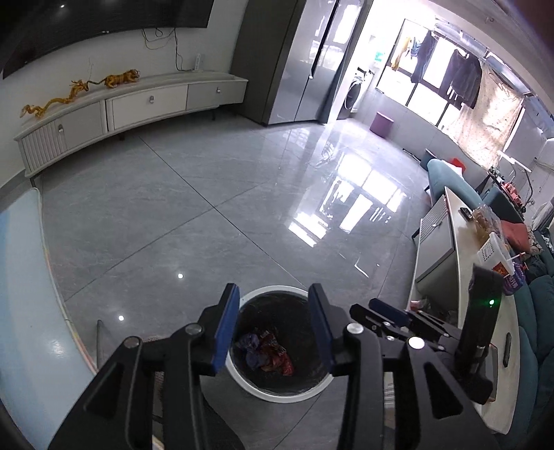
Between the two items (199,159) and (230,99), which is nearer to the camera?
(199,159)

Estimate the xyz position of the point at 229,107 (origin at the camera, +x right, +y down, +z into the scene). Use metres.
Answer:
(-0.437, -1.238, 1.804)

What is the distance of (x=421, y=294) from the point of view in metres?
0.710

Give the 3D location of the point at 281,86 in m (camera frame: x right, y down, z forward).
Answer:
(0.062, -1.193, 1.428)

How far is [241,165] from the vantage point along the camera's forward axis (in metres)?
1.214

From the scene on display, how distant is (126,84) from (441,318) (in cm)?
210.4

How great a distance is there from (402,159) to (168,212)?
2.993 meters

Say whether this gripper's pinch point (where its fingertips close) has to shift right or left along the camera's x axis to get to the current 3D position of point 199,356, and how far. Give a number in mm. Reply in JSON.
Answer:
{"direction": "left", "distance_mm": 30}

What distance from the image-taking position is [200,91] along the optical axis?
4.178ft

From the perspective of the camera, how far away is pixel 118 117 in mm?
921

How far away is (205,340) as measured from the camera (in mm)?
82

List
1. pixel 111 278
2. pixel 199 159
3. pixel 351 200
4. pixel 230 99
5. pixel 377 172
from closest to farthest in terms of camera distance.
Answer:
pixel 111 278 → pixel 199 159 → pixel 351 200 → pixel 230 99 → pixel 377 172

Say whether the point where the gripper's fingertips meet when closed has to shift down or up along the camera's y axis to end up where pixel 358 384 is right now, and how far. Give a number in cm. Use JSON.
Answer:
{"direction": "down", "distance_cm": 1.7}

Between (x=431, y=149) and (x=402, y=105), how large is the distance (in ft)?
2.888

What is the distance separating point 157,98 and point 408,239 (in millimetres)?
1927

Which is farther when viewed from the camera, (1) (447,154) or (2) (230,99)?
(1) (447,154)

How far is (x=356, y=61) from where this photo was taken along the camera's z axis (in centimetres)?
174.3

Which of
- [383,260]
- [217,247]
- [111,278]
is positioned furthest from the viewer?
[383,260]

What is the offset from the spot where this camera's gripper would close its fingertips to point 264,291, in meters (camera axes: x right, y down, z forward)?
(-0.020, 0.088, 0.308)

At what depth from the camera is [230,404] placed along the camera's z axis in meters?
0.451

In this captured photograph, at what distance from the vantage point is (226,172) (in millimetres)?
1134

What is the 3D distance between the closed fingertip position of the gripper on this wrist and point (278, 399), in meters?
0.303

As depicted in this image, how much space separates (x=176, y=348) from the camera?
0.233 feet

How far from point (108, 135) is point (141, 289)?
42.29 inches

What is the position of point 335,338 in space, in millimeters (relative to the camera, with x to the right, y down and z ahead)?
(27, 46, 83)

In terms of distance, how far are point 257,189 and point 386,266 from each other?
78.5 centimetres

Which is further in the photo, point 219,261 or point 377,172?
point 377,172
